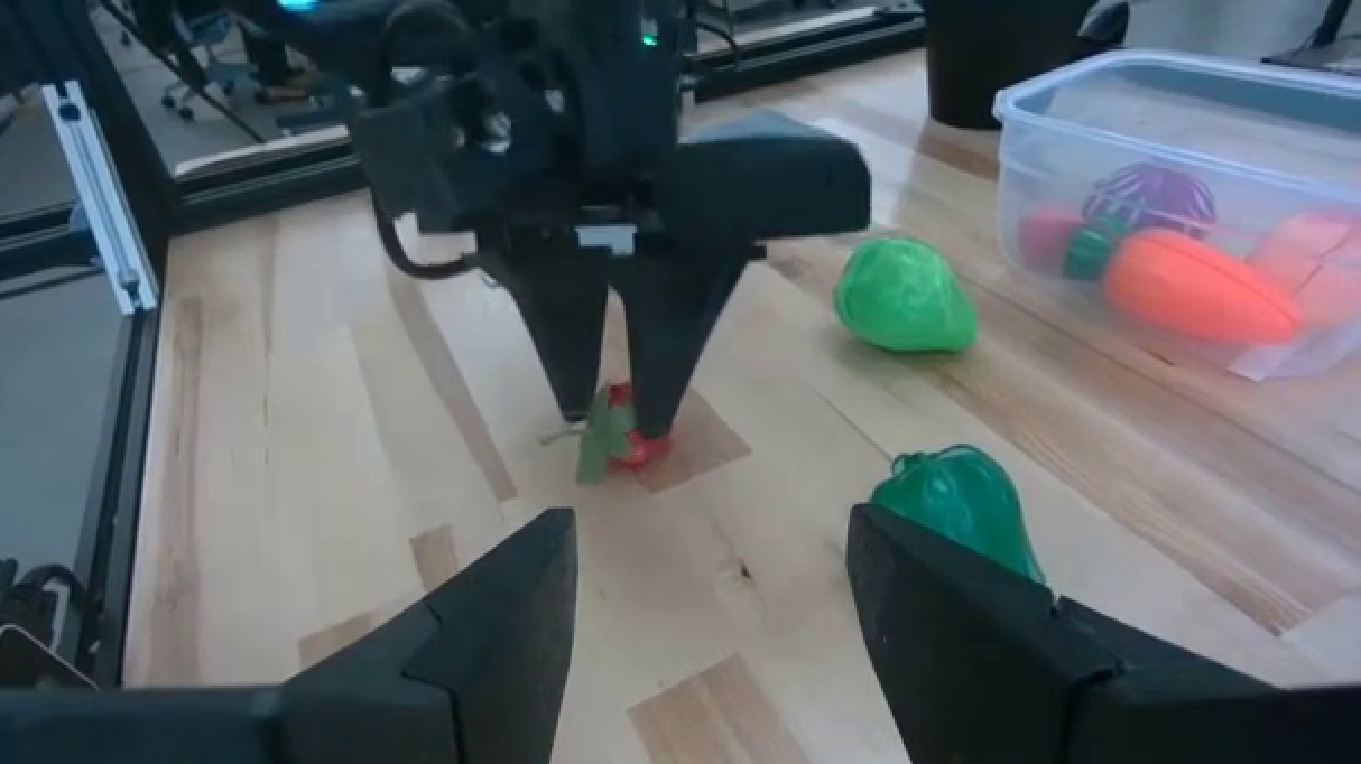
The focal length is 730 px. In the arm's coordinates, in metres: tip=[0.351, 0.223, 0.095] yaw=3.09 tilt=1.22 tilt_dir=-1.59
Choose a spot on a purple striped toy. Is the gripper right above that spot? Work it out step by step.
Purple striped toy: pixel (1149, 193)
Spot straight below the gripper: below the image
Gap right in the image ≈ 0.189 m
Gap up in the image ≈ 0.210 m
Image right, in the arm's axes = (cos(yaw), sin(yaw)) = (cos(3.09), sin(3.09)) = (-0.999, 0.052)
Image up, in the arm's axes = (-sin(yaw), cos(yaw)) = (-0.052, -0.999)
Move = gap right × image right + gap up × image up = 0.189 × (-0.999, 0.052) + 0.210 × (-0.052, -0.999) = (-0.200, -0.200) m
New position = tip + move = (0.351, 0.223) + (-0.200, -0.200) = (0.151, 0.023) m
Length of the move = √((-0.200)² + (-0.200)²) = 0.283 m
Lined up (within 0.02 m)? 0.283 ≥ 0.02, so no
